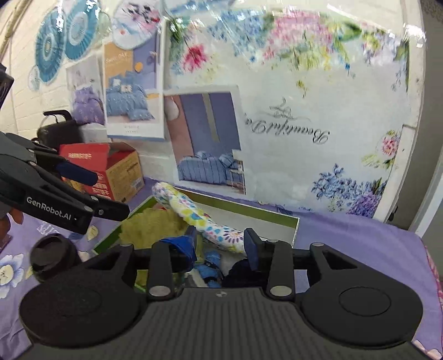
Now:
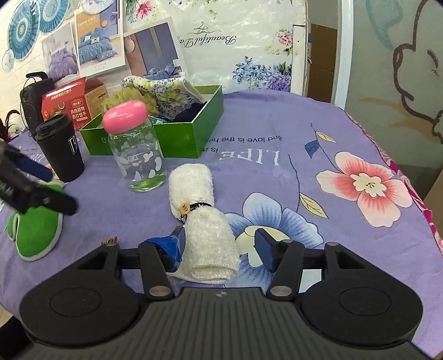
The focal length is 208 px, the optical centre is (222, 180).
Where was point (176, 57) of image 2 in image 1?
[237, 147]
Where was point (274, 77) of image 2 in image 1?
[363, 197]
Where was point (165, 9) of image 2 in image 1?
[228, 64]
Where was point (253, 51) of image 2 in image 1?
[347, 159]
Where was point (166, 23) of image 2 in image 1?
[228, 94]
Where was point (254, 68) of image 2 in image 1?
[342, 183]
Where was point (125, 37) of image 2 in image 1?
[165, 97]
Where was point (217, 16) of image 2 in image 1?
[307, 94]
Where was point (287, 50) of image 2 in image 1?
[388, 162]
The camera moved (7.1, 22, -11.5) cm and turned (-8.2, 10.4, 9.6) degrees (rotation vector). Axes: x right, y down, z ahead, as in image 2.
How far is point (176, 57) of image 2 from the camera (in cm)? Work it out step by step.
Same point in image 1: (237, 147)
Lens distortion: too large to triangulate
Estimated depth ≈ 47.8 cm
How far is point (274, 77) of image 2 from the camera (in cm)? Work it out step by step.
Same point in image 1: (363, 197)
Lens distortion: too large to triangulate
Estimated depth ≈ 50.3 cm
